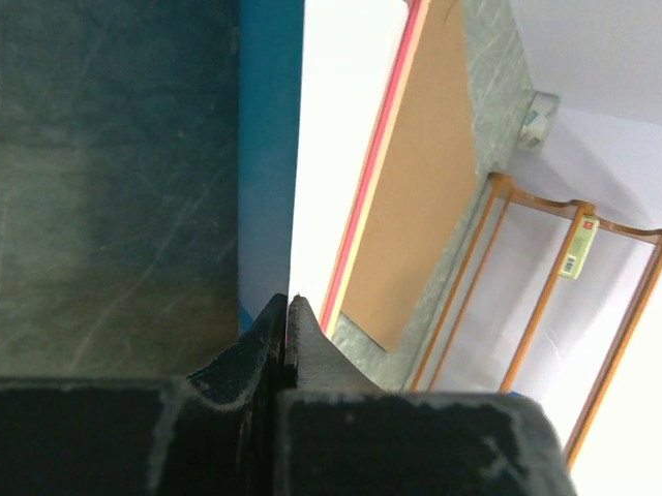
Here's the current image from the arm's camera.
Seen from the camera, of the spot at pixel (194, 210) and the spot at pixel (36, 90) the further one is the spot at pixel (194, 210).
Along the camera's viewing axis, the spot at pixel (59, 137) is 17 centimeters out.
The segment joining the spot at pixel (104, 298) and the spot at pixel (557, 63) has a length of 77 centimeters.
